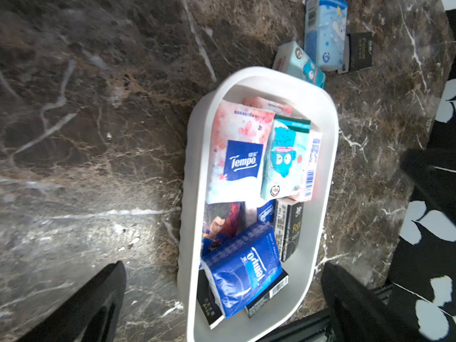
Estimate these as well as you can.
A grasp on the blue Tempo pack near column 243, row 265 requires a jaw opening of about 3 in.
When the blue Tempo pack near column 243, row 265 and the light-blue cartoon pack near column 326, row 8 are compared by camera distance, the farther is the light-blue cartoon pack.
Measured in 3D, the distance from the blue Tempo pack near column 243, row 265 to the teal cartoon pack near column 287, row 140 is 4 in.
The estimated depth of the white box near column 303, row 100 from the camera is 8 in.
